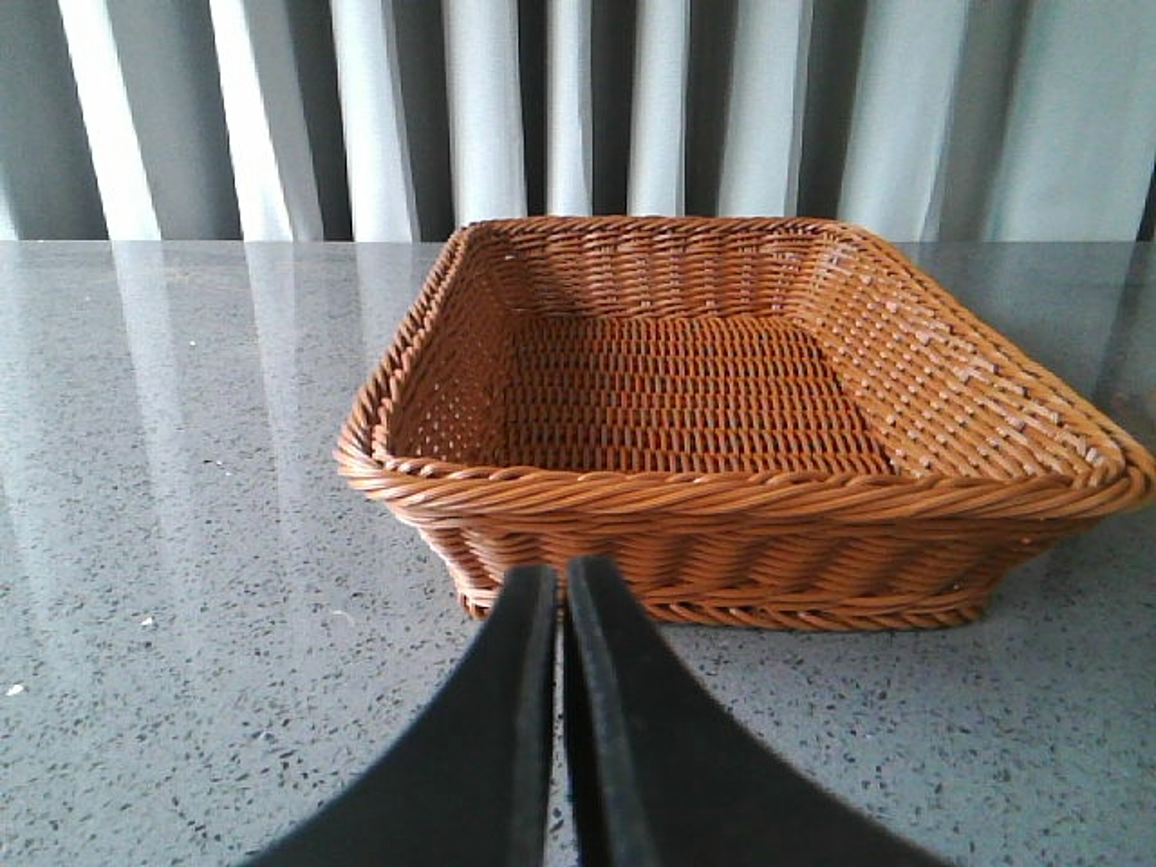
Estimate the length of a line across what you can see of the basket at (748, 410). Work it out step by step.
True size ≈ 24.4 cm
Opposite edges: (352, 412), (1121, 431)
Size in pixels = sqrt((1121 - 352)^2 + (431 - 412)^2) = 769 px
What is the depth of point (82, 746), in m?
0.250
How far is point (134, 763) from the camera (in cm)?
24.5
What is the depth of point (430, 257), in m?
0.723
